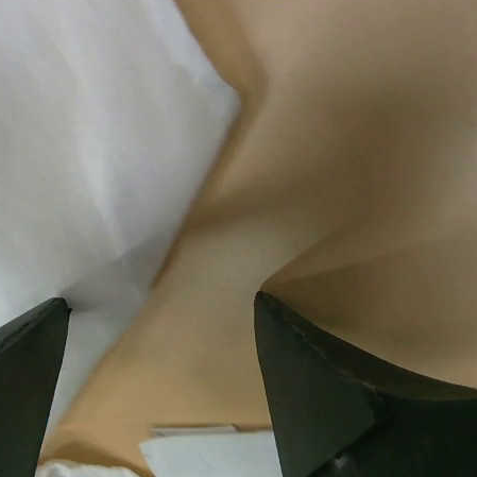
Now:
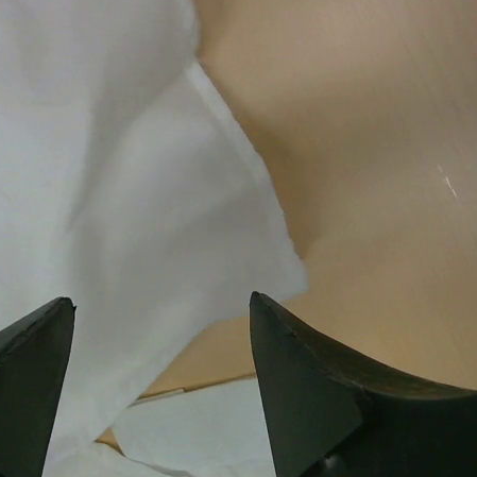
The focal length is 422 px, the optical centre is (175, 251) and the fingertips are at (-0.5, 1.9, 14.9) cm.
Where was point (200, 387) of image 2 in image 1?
[256, 428]
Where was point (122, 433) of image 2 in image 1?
[159, 466]
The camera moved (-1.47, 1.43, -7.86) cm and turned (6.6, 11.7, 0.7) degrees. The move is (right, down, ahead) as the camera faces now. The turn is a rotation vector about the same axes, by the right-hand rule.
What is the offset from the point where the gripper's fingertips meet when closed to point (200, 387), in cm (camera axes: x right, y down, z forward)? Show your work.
In image 1: (256, 428)
Lens distortion: small
With the camera's turn undone = (256, 428) rotated by (-6.6, -11.7, -0.7) degrees = (173, 484)
Parallax in y = 484 - 387 = 97 px
Pixels from centre = 484 - 251 = 233 px
Depth = (focal length * move down - pixels from centre * move ahead) / parallax = (422 * 1.43 - 233 * (-7.86)) / 97 = (603.46 - (-1831.38)) / 97 = 2434.84 / 97 = 25.1 cm
Right of the camera = (x - centre x) * depth / focal length = (200 - 175) * 25.1 / 422 = 1.5 cm
Down from the camera = (y - centre y) * depth / focal length = (387 - 251) * 25.1 / 422 = 8.1 cm
From the fingertips = (right, down, depth) - fingertips = (1.5, 8.1, 25.1) - (-0.5, 1.9, 14.9) = (2.0, 6.2, 10.2) cm
Between the fingers? no
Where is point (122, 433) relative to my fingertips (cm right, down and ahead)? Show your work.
In image 1: (159, 466)
Lens distortion: small
With the camera's turn undone = (159, 466) rotated by (-6.6, -11.7, -0.7) degrees = (70, 540)
Parallax in y = 540 - 433 = 107 px
Pixels from centre = 540 - 251 = 289 px
Depth = (focal length * move down - pixels from centre * move ahead) / parallax = (422 * 1.43 - 289 * (-7.86)) / 107 = (603.46 - (-2271.54)) / 107 = 2875 / 107 = 26.9 cm
Right of the camera = (x - centre x) * depth / focal length = (122 - 175) * 26.9 / 422 = -3.4 cm
Down from the camera = (y - centre y) * depth / focal length = (433 - 251) * 26.9 / 422 = 11.6 cm
From the fingertips = (right, down, depth) - fingertips = (-3.4, 11.6, 26.9) - (-0.5, 1.9, 14.9) = (-2.9, 9.7, 12.0) cm
Between the fingers? no
